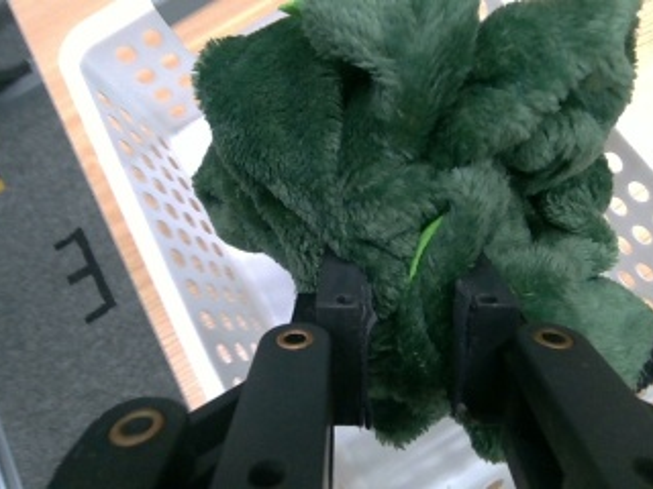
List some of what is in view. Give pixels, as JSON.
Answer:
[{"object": "plush toy", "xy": [411, 161]}]

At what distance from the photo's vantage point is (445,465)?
0.20 meters

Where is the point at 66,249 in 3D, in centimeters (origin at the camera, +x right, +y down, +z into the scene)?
(-53.1, 1.0, 93.7)

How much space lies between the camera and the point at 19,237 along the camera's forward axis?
3.154 feet

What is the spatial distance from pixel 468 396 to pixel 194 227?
0.543 ft

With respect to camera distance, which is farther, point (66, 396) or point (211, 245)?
point (66, 396)

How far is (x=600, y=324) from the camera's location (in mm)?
88

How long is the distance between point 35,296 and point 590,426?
1074mm

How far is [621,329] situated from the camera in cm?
8.9

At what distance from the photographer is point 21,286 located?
93.7 cm

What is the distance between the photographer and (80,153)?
27.2 cm

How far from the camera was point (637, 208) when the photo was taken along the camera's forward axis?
0.517 ft

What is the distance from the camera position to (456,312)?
0.266 feet

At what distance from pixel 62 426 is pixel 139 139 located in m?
0.86

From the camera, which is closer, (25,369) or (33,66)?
(25,369)

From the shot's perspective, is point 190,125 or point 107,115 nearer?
point 107,115

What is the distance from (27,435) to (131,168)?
0.93 m

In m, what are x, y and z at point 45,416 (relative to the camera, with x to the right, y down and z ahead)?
(-0.534, 0.330, 0.874)
